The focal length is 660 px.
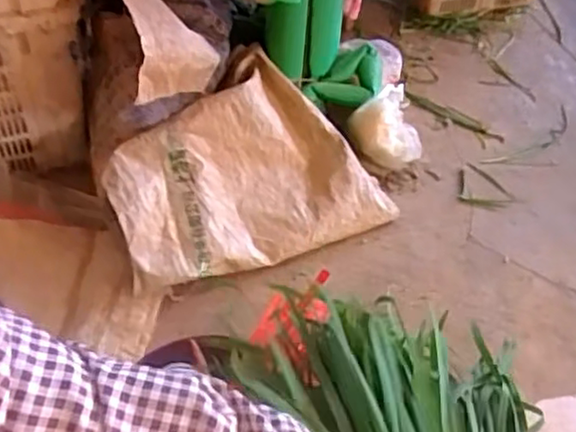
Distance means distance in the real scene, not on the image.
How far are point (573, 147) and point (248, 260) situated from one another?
3.013 ft

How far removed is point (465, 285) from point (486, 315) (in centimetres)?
6.4

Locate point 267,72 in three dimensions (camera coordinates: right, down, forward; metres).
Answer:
(-0.038, -0.271, 1.245)

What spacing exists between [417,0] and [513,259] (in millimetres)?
1040

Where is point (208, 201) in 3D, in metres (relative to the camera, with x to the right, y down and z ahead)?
(-0.133, -0.024, 1.127)

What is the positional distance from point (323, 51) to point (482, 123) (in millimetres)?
439

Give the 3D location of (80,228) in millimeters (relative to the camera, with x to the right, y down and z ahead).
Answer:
(-358, 21, 1170)

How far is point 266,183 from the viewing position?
1.206 meters

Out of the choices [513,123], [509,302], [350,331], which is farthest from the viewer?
[513,123]

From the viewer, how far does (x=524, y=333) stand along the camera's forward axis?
111.7 centimetres

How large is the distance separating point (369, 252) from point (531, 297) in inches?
11.77

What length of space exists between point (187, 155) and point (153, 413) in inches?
32.13

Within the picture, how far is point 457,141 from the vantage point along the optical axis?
1.513 metres

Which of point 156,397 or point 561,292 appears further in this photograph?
point 561,292

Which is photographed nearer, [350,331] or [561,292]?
[350,331]

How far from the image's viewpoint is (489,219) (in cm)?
132.7

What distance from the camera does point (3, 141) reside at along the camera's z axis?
1.162 meters

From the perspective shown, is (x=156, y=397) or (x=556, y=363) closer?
(x=156, y=397)

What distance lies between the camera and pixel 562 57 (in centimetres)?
189.1

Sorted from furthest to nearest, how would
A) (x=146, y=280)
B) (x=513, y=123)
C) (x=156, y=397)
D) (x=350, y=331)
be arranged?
(x=513, y=123) → (x=146, y=280) → (x=350, y=331) → (x=156, y=397)

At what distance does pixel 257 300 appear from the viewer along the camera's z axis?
114.3cm

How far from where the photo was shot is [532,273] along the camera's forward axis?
1213 millimetres

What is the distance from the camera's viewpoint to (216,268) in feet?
3.648
